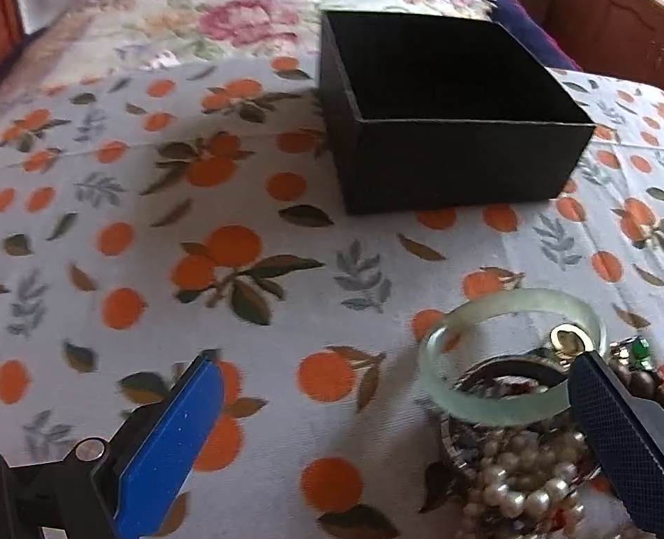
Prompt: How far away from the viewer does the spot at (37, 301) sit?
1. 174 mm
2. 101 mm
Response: 1

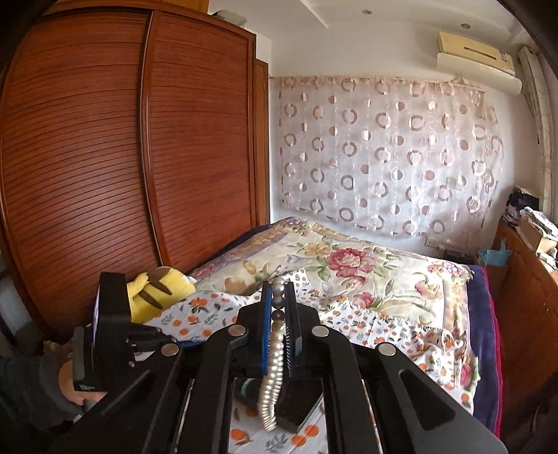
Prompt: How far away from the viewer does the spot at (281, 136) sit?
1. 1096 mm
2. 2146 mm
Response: 2

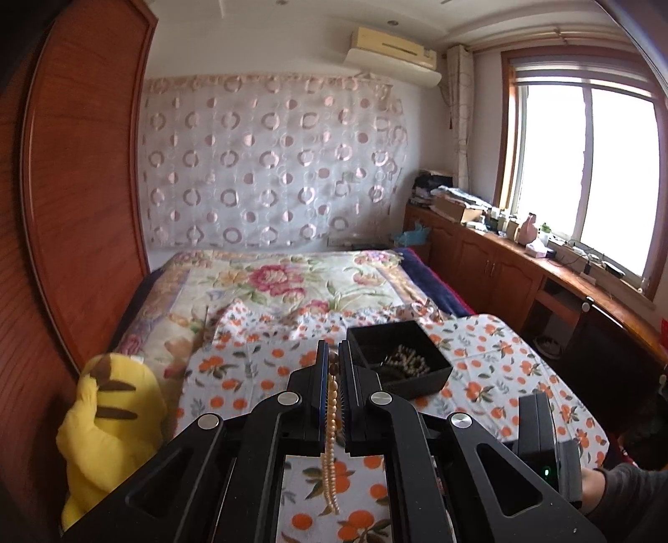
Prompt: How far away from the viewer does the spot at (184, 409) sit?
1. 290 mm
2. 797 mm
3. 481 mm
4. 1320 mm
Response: 1

